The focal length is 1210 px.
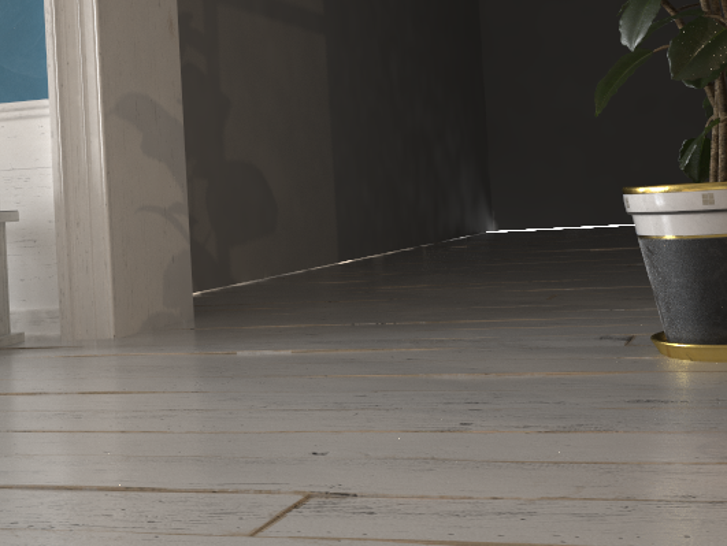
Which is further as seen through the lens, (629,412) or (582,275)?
(582,275)

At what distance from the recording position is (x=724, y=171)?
2.06m

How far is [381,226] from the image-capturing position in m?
6.35

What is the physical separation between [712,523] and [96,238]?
213 centimetres

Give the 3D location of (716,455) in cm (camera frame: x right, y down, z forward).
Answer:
(39, 20, 135)

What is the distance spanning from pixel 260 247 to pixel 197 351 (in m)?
2.31

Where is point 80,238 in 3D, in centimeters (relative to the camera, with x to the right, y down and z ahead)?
(-69, -9, 297)

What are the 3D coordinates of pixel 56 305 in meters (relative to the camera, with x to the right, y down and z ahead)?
(-0.76, 0.08, 3.05)

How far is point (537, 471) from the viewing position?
1331mm

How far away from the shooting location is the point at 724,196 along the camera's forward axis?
1.94 metres

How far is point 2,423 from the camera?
1.86 meters

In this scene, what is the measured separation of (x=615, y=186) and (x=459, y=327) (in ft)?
19.7

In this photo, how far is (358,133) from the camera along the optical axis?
6.05 meters

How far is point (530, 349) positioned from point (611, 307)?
0.73 m

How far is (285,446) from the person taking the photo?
1.55m

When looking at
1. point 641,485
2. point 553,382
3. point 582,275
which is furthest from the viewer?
point 582,275

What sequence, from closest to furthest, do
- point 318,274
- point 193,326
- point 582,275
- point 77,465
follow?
point 77,465
point 193,326
point 582,275
point 318,274

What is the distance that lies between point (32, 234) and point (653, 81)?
6135 mm

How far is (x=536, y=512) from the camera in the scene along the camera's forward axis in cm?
117

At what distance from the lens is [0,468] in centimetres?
152

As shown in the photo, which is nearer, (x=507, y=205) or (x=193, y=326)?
(x=193, y=326)

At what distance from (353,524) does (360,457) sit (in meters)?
0.29

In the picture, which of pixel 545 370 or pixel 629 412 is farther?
pixel 545 370
